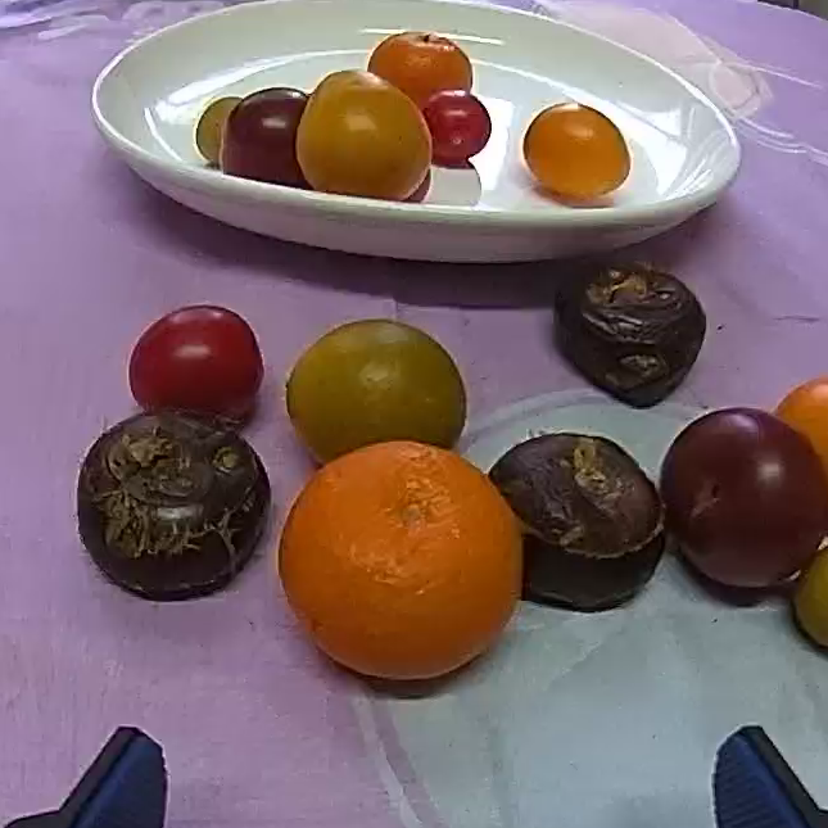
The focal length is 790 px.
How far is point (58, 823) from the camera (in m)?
0.085
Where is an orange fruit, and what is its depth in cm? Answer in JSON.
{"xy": [396, 547], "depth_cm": 13.5}
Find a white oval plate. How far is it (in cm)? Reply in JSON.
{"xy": [482, 211], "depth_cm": 19.9}
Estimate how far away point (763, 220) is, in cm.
30.4
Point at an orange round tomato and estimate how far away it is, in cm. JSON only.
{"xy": [360, 141], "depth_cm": 19.3}
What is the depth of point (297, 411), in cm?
17.5
